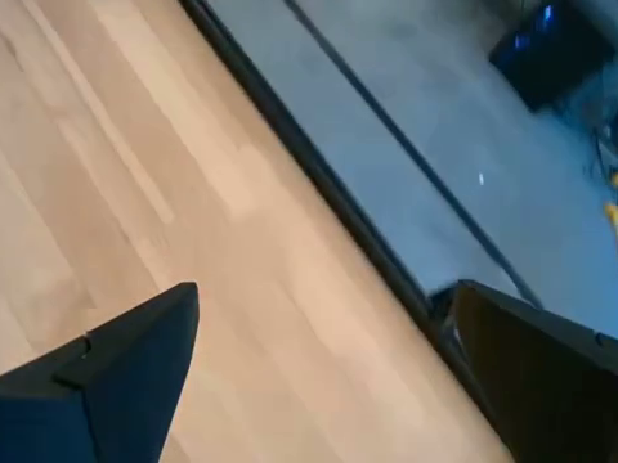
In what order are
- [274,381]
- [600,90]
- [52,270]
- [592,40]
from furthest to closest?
[600,90], [592,40], [274,381], [52,270]

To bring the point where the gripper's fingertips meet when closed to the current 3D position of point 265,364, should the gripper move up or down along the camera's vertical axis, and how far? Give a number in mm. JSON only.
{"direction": "down", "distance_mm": 93}

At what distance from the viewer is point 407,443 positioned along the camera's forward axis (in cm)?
37.1

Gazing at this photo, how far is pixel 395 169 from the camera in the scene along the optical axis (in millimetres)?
1798

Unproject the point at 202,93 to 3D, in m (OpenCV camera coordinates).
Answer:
(-0.113, -0.147, 0.437)

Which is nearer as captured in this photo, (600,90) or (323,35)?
(323,35)

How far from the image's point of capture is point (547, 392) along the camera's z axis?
76 millimetres

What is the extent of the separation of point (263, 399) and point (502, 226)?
1.864 metres

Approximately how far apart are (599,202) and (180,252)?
105.77 inches

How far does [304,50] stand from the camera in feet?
6.158

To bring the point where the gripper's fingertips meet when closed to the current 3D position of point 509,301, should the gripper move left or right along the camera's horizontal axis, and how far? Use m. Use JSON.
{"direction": "right", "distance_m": 0.037}

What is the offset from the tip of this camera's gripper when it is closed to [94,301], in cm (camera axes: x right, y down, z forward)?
(-16.9, 3.5, 20.0)

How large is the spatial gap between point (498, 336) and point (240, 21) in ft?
6.431

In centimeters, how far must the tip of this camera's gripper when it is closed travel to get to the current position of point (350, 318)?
29.9

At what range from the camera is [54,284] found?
0.302 metres

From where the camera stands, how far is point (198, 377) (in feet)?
1.048

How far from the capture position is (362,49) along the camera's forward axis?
206.3 centimetres

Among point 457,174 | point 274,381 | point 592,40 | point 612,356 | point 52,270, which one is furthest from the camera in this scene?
point 592,40

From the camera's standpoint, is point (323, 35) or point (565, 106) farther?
point (565, 106)

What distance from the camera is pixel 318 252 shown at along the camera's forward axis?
0.414 metres

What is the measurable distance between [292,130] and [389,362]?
256mm

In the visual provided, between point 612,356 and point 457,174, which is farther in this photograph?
point 457,174

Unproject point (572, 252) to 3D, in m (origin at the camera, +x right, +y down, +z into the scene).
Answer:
(1.292, 0.104, 2.092)

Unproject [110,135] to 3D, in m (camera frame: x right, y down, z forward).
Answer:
(-0.181, -0.087, 0.371)

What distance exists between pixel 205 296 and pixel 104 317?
3.09 inches

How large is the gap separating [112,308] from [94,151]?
0.143 meters

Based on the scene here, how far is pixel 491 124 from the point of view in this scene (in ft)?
7.455
